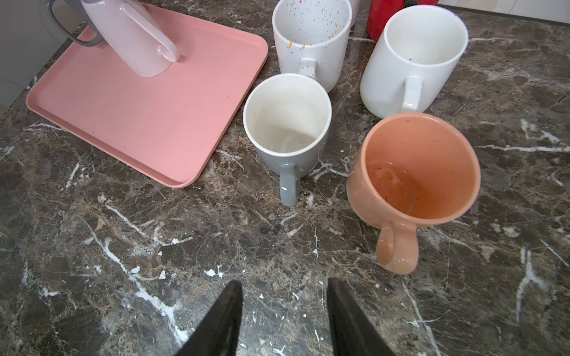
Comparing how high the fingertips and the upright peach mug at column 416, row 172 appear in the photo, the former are lower.
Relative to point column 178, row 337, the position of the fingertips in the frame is higher.
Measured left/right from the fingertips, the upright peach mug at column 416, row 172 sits 15.4 cm to the right.
